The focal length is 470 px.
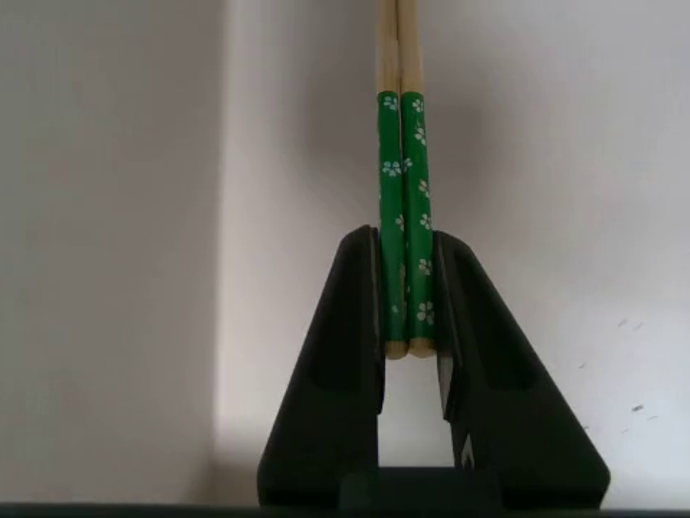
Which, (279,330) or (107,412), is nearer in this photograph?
(107,412)

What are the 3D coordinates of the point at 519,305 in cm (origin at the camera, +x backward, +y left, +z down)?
(-21.8, -8.3, 2.2)

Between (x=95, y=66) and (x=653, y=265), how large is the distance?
23.7 cm

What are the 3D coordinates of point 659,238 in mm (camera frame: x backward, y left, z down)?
(-204, -143, -9)

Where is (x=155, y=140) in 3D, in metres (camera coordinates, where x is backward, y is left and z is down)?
(-0.188, 0.074, -0.047)

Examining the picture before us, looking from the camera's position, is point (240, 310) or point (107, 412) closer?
point (107, 412)

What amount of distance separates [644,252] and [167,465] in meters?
0.241

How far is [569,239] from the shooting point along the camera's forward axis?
21.3cm

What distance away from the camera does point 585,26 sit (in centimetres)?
19.7

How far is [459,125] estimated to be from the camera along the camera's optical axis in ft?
0.690

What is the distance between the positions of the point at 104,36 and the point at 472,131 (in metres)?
0.148

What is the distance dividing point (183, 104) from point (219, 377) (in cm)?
14.0

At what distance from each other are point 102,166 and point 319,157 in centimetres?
10.0

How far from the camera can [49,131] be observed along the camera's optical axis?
14.0 centimetres

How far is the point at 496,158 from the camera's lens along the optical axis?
0.692 feet

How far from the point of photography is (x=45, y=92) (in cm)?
13.7

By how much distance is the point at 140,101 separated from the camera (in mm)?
177

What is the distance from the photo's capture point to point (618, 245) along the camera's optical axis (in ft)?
0.686

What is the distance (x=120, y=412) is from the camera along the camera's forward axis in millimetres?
186

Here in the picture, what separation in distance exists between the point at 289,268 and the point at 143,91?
10.4cm
